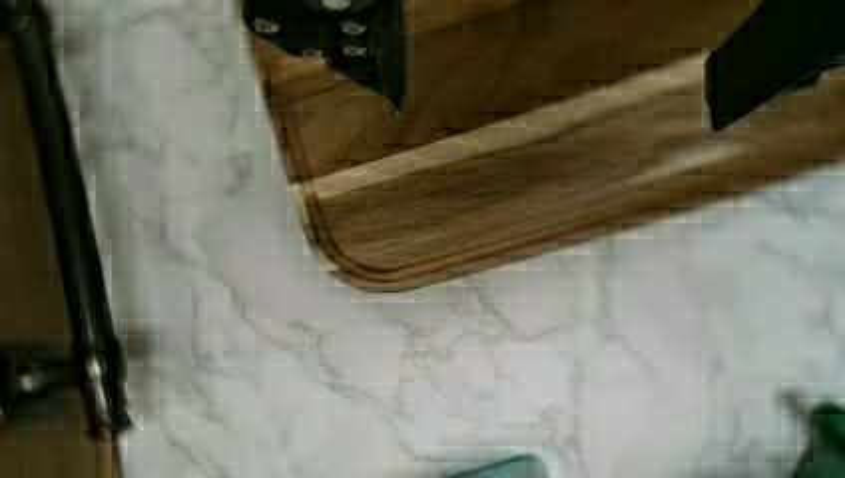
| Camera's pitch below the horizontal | 82° |
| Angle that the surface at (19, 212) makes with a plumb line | 1° |
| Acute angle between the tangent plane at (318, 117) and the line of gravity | 89° |
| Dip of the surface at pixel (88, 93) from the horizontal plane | 0° |
